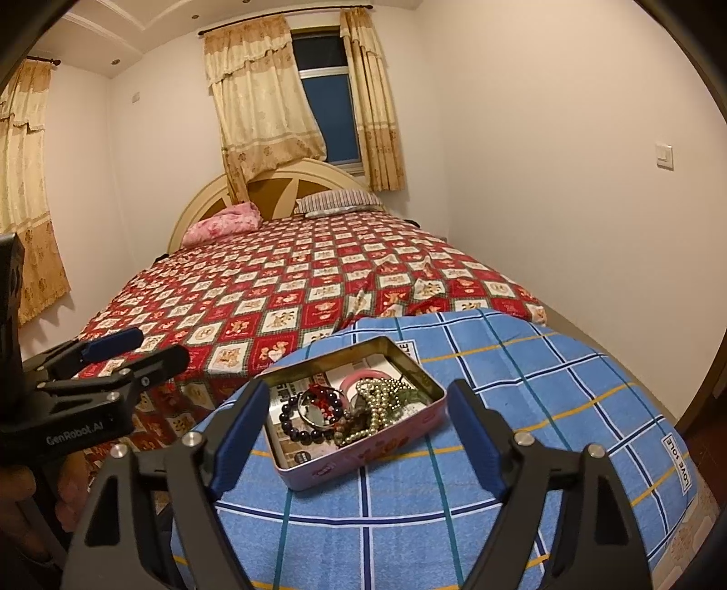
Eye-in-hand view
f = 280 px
Q: distance between point (265, 255) and point (567, 272)? In m, please. Answer in JSON.
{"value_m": 1.494}

Say the depth of point (280, 103). In m, please. Answer in JSON.
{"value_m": 1.713}

Depth estimate for point (281, 252), please. In m, please. Answer in JSON.
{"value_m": 1.141}

